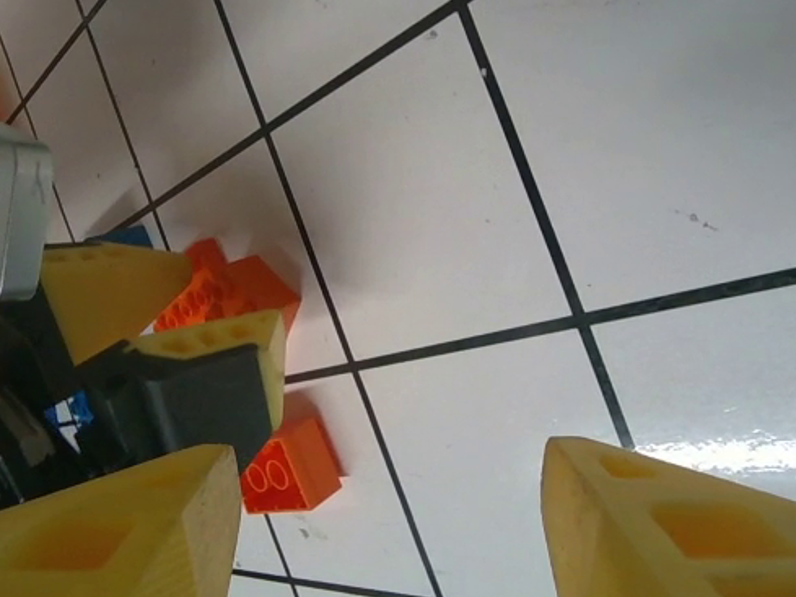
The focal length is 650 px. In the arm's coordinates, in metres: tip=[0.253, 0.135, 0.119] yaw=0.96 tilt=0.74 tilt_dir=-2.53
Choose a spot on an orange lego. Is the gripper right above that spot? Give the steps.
Orange lego: at (293, 474)
Going straight down, the gripper lands at: (647, 291)
Gap right in the image ≈ -0.124 m
Gap up in the image ≈ -0.095 m
Image right, in the arm's axes = (cos(yaw), sin(yaw)) = (cos(0.96), sin(0.96)) = (0.574, 0.819)
Image up, in the arm's axes = (-sin(yaw), cos(yaw)) = (-0.819, 0.574)
Move = gap right × image right + gap up × image up = -0.124 × (0.574, 0.819) + (-0.095) × (-0.819, 0.574) = (0.007, -0.156) m
Target = tip + move = (0.253, 0.135) + (0.007, -0.156) = (0.260, -0.021) m
Length of the move = √(0.007² + (-0.156)²) = 0.156 m
Lined up (within 0.02 m)? 0.156 ≥ 0.02, so no
